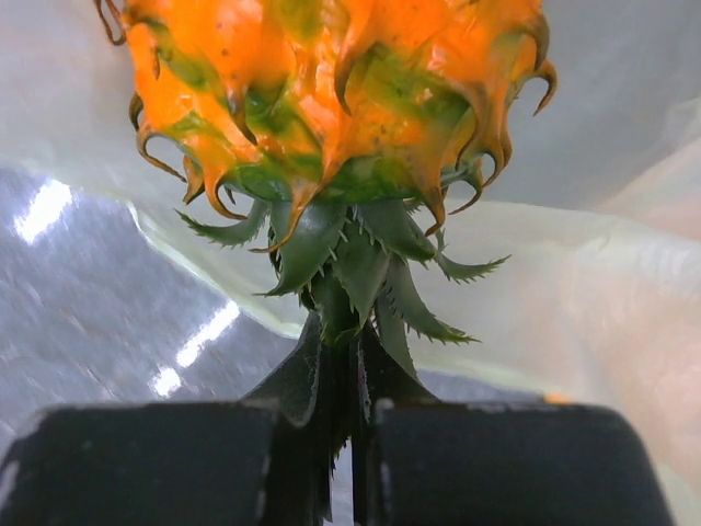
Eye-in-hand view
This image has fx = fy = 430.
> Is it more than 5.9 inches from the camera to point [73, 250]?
yes
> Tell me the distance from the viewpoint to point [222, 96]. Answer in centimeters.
7.1 centimeters
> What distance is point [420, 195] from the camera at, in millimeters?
82 millimeters
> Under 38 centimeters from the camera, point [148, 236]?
yes
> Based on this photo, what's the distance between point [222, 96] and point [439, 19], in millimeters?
37 millimeters
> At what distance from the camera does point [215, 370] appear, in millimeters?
309 millimeters
